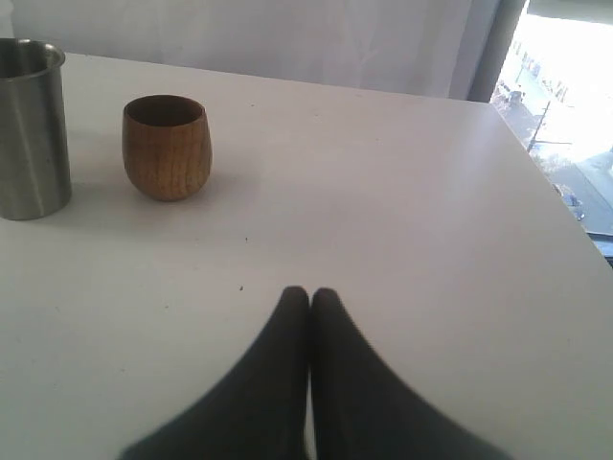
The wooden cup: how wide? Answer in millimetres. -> Best guess: 78 millimeters.
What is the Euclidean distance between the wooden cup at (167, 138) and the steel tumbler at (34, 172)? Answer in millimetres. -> 106 millimeters
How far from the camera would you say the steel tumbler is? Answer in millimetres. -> I'd estimate 382 millimeters.
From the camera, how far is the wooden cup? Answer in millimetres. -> I'd say 412 millimeters.
